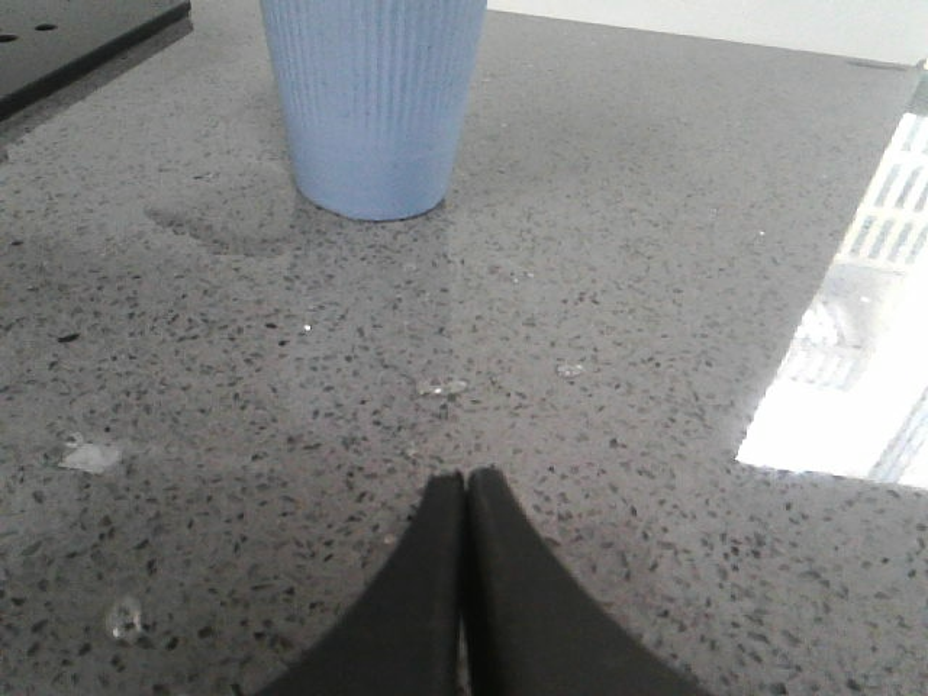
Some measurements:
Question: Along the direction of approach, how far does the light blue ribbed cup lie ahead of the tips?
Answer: 12.6 cm.

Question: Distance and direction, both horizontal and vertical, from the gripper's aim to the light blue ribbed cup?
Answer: Left 2.8 cm; up 6.9 cm.

